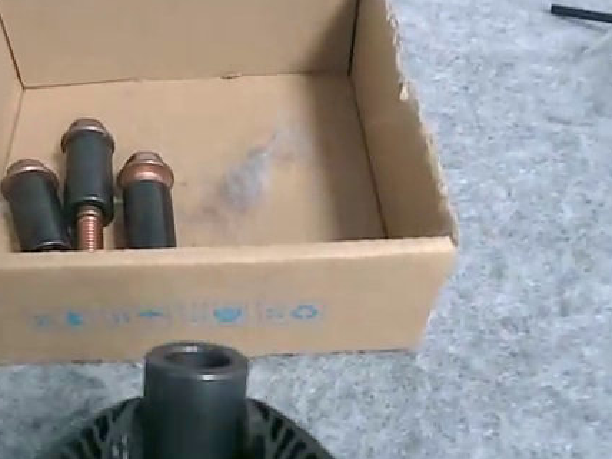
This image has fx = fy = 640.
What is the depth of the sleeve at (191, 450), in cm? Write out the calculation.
Actual size ≈ 2.0 cm
Endpoints: (140, 450), (246, 450)
Size in pixels = 246 - 140 = 106 px
Depth = focal length · actual size / size in pixels = 640 · 2.0 / 106 = 12.1 cm
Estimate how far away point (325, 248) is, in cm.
16.8
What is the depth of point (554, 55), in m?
0.300
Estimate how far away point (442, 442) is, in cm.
18.8
